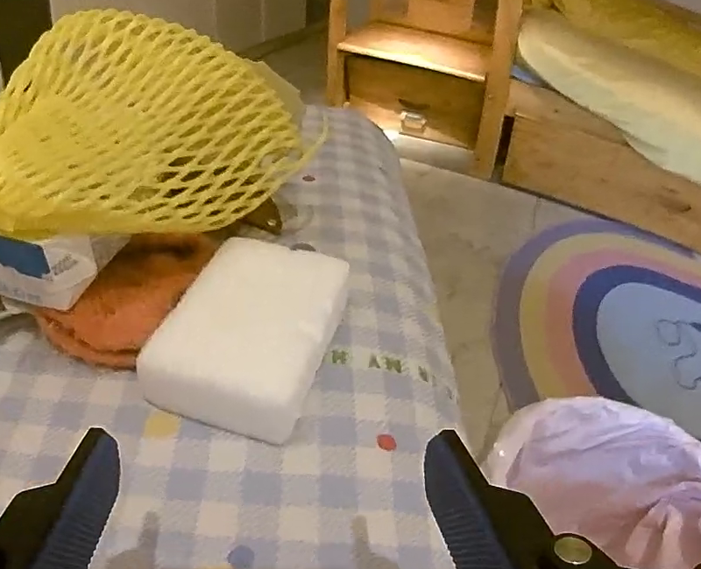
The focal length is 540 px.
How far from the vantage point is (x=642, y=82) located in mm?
1120

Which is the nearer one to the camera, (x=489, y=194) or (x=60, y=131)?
(x=60, y=131)

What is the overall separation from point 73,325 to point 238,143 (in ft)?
0.404

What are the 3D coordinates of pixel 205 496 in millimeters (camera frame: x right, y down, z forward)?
(-54, 81, 190)

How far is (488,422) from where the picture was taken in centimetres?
76.0

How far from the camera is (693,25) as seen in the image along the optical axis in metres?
1.905

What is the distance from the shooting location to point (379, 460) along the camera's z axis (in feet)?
0.705

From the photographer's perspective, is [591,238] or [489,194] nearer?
[591,238]

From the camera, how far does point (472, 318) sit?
3.083ft

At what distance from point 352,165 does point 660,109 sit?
1.028 m

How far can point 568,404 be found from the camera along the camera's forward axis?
0.441 metres

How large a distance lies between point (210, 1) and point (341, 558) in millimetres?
1948

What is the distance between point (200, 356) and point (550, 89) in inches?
48.21

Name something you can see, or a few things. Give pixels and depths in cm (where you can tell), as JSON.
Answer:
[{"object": "blue-and-white box", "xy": [37, 261], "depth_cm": 20.6}, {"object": "white foam block", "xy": [247, 335], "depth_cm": 22.1}, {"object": "pink bag", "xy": [624, 480], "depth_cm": 46.9}, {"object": "blue checked table", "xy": [54, 410], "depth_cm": 21.0}, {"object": "yellow foam net", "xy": [133, 138]}]

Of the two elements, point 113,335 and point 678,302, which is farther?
point 678,302

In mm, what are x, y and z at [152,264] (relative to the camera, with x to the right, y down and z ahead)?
(-102, -11, 268)

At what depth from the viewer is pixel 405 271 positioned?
0.336 metres

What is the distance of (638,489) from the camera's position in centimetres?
45.9
